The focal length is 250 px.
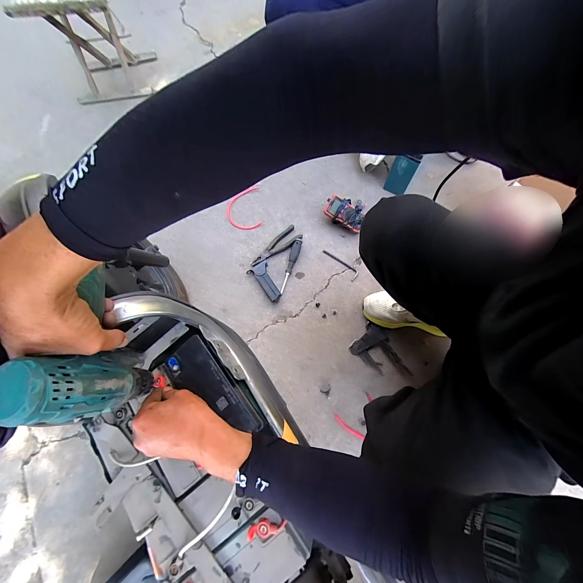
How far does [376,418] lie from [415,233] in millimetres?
286

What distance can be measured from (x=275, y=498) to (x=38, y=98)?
1.51 m

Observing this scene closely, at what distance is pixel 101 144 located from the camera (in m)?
0.15

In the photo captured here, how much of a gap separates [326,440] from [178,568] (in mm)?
399

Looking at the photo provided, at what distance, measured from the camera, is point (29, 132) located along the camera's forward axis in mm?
923

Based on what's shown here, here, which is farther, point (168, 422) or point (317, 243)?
point (317, 243)

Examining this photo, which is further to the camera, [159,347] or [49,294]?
[159,347]

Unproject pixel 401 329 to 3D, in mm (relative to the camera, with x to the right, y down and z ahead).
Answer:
(316, 109, 721)

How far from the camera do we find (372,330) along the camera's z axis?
721 millimetres

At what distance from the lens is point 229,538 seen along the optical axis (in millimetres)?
332

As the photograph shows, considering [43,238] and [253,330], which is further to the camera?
[253,330]

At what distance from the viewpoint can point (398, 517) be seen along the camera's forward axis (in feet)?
0.75

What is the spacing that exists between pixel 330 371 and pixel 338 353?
53 millimetres

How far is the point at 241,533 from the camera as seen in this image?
33.2 centimetres

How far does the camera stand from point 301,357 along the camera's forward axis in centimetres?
71.6

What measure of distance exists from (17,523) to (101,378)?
784mm

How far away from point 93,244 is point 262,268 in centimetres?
62.0

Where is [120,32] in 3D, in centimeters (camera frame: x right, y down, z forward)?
(-58.1, -87.9, 85.4)

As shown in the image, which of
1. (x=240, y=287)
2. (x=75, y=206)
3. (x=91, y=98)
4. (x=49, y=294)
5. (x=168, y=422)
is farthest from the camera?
(x=91, y=98)

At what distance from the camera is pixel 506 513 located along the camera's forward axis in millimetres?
190

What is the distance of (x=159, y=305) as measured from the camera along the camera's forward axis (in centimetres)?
35.5

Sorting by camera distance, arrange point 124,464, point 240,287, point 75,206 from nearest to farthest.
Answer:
point 75,206
point 124,464
point 240,287

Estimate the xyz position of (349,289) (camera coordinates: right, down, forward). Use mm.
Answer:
(178, -7, 777)
